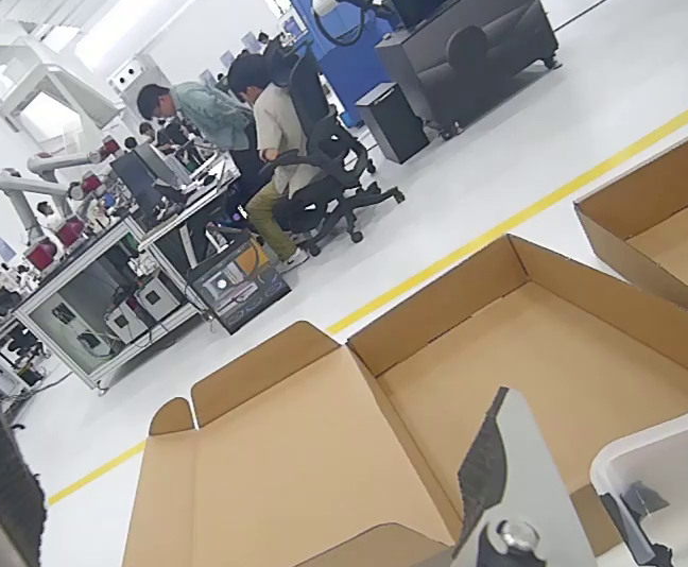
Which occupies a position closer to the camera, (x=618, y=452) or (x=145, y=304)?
(x=618, y=452)

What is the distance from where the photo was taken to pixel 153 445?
549 millimetres

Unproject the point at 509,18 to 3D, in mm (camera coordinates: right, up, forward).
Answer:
(912, 1485, 3315)

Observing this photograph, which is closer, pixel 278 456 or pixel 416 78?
pixel 278 456

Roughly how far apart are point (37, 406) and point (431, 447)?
15.434 feet

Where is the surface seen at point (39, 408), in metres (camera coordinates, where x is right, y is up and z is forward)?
(-2.689, -1.070, 4.007)

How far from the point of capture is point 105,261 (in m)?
3.680

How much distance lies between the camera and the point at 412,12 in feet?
11.427

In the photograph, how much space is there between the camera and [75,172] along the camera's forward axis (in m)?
3.909

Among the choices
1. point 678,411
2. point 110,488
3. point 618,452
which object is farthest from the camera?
point 110,488

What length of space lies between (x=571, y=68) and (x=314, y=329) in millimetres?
3332

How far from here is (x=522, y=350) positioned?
1.741 ft

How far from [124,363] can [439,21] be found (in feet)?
9.926

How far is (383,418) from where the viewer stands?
450 millimetres

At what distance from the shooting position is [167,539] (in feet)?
1.355

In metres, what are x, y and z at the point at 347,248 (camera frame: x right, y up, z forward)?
(0.018, 0.206, 3.239)

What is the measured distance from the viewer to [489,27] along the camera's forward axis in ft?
10.861

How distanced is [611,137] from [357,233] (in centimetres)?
134.4

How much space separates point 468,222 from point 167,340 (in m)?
2.213

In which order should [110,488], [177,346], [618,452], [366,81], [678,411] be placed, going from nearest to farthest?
[618,452] → [678,411] → [110,488] → [177,346] → [366,81]

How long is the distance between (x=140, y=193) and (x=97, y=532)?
1.873 metres

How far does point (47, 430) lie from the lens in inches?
135.08

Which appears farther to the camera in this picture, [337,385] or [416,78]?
[416,78]
